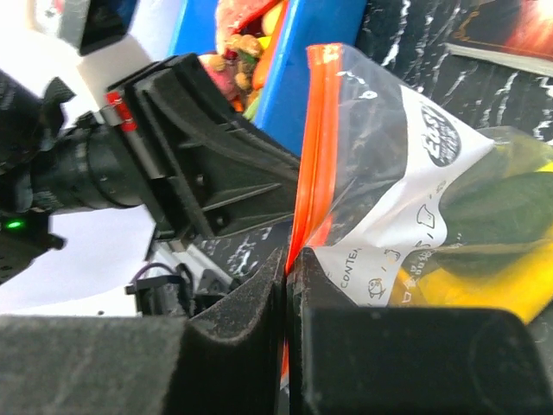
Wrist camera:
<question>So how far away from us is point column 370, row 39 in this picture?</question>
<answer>Around 459 millimeters.</answer>
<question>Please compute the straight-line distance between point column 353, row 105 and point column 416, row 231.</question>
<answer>Around 57 millimeters.</answer>
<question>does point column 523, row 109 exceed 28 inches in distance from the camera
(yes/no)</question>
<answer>No.</answer>
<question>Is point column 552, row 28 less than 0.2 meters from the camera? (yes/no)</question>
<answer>No.</answer>
